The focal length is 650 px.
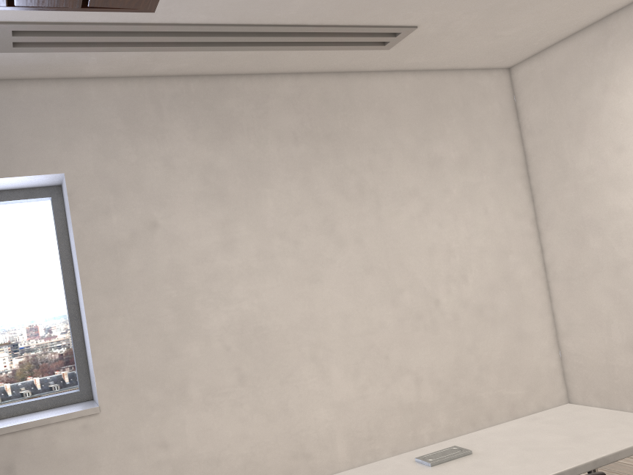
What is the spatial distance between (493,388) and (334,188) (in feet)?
6.51

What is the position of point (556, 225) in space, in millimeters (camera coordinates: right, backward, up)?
(1907, -5200, 95)

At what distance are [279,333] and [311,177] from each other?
1.11m

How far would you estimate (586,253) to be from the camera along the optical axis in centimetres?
496

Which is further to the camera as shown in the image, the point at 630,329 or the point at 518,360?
the point at 518,360

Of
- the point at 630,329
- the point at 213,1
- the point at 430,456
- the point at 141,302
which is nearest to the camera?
the point at 430,456

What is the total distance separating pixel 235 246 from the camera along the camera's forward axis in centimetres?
431

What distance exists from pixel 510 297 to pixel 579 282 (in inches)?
20.9

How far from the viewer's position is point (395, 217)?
4.85m

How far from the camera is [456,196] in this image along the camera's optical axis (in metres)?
5.09

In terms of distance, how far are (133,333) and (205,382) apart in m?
0.55

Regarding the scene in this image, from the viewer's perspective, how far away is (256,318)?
14.1ft

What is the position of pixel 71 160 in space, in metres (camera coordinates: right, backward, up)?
(-1.50, -3.96, 0.47)

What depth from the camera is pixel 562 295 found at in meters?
5.22

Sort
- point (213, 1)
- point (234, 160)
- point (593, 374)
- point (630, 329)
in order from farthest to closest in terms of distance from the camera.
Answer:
point (593, 374) → point (630, 329) → point (234, 160) → point (213, 1)

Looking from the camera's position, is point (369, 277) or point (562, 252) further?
point (562, 252)

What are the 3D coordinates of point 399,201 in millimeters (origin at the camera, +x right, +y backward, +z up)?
(618, -4872, 265)

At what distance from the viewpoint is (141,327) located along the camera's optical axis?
4.01 meters

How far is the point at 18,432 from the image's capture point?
3.66 metres

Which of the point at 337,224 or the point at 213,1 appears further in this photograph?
the point at 337,224

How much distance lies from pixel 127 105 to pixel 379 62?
1809 millimetres

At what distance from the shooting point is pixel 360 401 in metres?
4.55

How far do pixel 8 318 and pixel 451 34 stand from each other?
3429 mm
